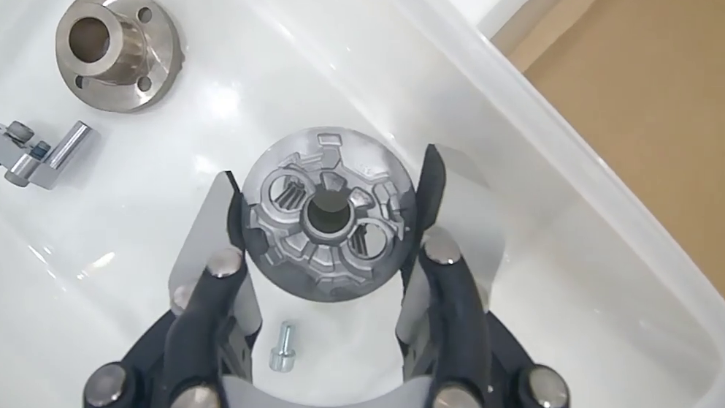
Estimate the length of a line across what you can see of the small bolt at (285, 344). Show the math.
True size ≈ 2.5 cm
Edges: (279, 371), (291, 322)
Size in the image = √((291 − 279)² + (371 − 322)²) = 50 px
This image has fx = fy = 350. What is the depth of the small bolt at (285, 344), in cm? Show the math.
Depth = focal length × true size ÷ size in the image = 350 × 2.5 ÷ 50 = 17.5 cm
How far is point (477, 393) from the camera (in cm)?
6.0
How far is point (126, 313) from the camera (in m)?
0.17
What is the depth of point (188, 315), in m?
0.07
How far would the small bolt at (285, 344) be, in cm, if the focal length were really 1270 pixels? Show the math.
Depth = focal length × true size ÷ size in the image = 1270 × 2.5 ÷ 50 = 63.5 cm
